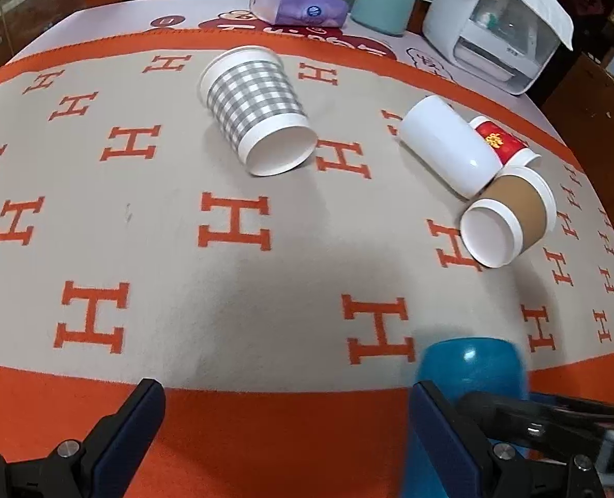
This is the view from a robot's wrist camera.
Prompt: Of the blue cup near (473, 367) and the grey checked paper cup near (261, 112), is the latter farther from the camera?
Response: yes

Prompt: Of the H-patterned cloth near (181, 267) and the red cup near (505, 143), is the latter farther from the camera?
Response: yes

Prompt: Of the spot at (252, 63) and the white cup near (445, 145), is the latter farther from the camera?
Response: yes

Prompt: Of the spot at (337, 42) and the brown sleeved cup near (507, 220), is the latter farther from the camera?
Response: no

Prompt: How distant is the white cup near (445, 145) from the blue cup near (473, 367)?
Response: Roughly 7.6 inches.

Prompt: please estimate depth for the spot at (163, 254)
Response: The depth is 7.0 inches.

